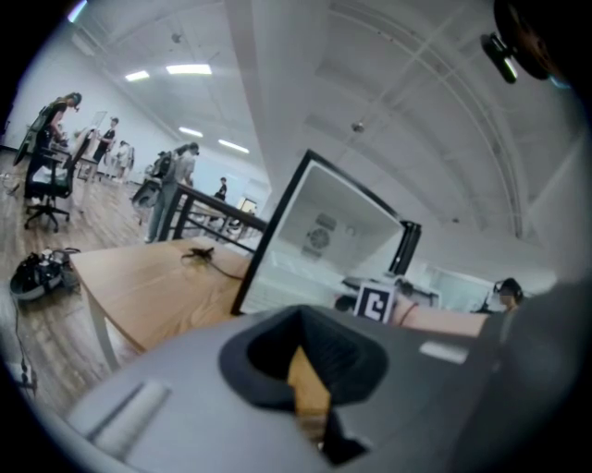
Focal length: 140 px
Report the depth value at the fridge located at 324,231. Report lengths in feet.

1.8

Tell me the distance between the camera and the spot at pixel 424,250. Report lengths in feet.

13.6

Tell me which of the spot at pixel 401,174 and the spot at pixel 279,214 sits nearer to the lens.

spot at pixel 279,214

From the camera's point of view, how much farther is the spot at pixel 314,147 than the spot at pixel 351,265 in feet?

7.9

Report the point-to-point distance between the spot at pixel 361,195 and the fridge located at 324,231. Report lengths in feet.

0.7

